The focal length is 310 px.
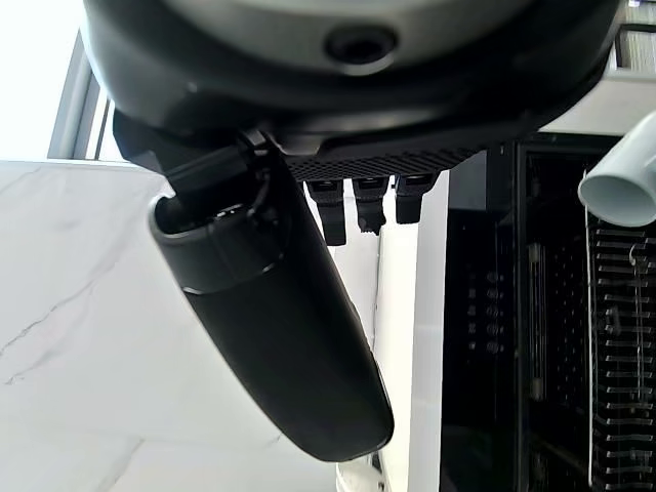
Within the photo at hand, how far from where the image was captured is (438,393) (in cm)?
39.7

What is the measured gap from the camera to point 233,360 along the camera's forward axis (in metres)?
0.072

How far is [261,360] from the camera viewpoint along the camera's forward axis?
0.233ft

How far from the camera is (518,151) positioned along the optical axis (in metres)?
0.437

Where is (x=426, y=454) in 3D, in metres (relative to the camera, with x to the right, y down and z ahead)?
(0.121, 0.241, 0.381)

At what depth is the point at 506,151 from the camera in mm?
437

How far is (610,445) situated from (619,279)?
21.2 cm

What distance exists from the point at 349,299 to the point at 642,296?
1.724 ft

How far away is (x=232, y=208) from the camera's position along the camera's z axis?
0.058 meters

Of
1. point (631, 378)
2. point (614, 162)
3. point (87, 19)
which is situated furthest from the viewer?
point (631, 378)

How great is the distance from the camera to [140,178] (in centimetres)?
95.0

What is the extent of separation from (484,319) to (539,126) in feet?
1.338

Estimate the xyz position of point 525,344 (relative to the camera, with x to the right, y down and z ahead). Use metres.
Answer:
(0.261, 0.115, 0.412)

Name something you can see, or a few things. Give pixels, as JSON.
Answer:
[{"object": "cup", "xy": [625, 186]}]

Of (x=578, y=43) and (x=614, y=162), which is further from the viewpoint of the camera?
(x=614, y=162)

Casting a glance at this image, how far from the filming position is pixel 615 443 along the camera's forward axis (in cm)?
38.3

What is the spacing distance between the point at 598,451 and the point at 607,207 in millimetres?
306

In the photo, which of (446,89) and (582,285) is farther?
(582,285)
